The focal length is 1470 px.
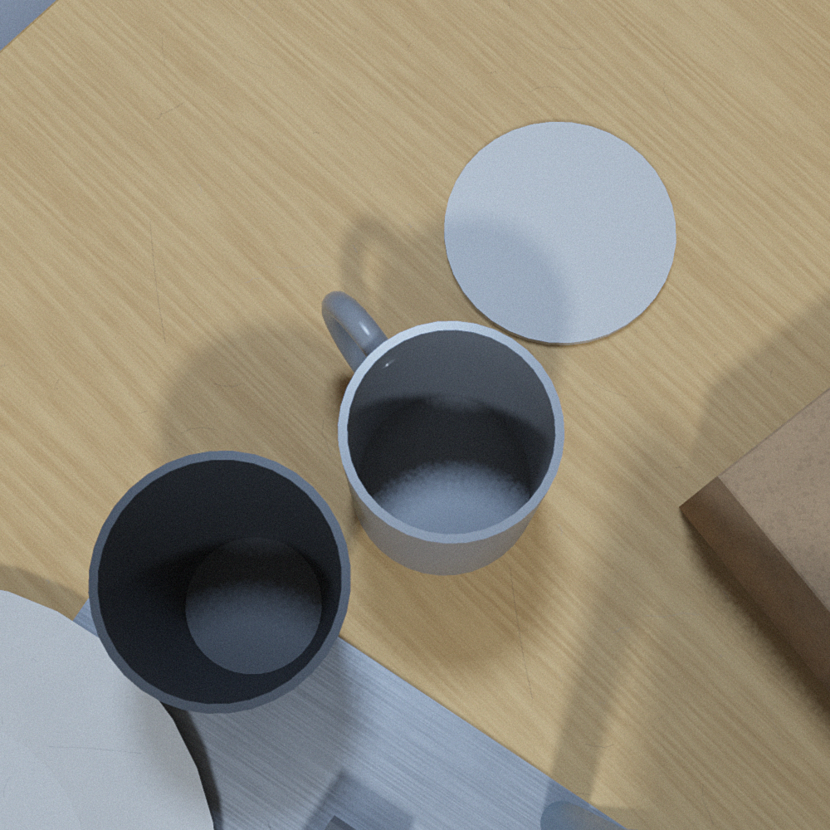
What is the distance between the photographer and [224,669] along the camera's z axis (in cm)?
57.2

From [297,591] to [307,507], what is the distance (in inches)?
3.56

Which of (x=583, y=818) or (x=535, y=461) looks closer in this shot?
(x=583, y=818)

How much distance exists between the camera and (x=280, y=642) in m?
0.577

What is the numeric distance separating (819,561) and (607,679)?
10.9cm

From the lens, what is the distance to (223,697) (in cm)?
48.8

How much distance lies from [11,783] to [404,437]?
20.3 centimetres

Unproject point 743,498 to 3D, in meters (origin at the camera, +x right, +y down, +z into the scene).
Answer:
(0.115, 0.029, 0.516)

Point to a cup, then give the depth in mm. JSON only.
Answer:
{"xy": [219, 582], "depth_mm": 582}

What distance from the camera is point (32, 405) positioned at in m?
0.602

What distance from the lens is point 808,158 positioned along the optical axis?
625 millimetres

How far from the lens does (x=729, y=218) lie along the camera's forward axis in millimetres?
619

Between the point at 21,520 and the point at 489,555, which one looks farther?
the point at 21,520

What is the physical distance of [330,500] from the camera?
1.951ft

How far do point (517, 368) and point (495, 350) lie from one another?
1.0cm

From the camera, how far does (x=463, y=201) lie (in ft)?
2.023

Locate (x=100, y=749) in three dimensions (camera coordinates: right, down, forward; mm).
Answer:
(-120, 128, 562)

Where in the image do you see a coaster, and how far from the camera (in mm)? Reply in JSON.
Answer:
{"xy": [559, 233], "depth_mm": 614}

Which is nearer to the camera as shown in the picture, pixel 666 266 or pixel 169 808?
pixel 169 808
